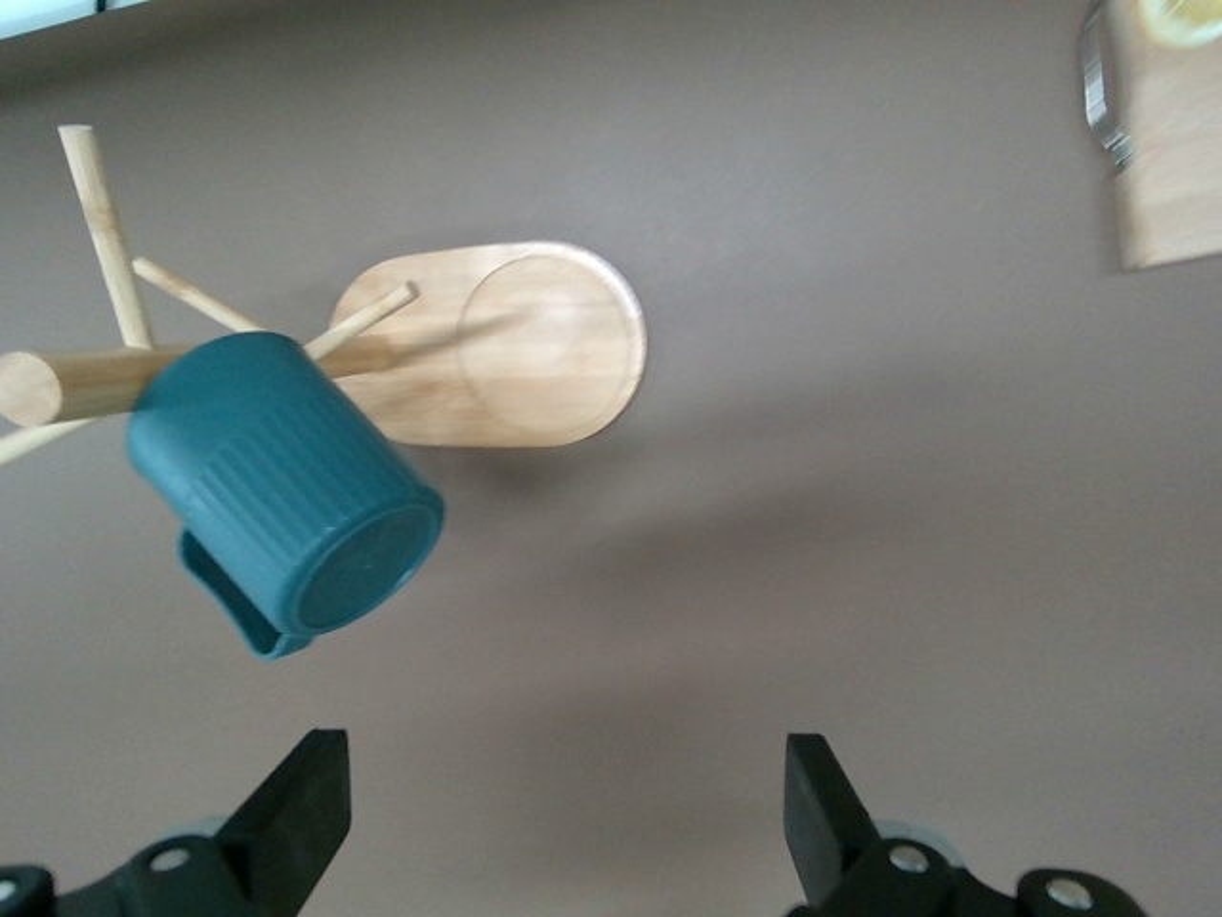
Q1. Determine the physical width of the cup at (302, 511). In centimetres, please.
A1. Approx. 12.1 centimeters

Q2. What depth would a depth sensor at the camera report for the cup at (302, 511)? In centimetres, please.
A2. Approx. 26.0 centimeters

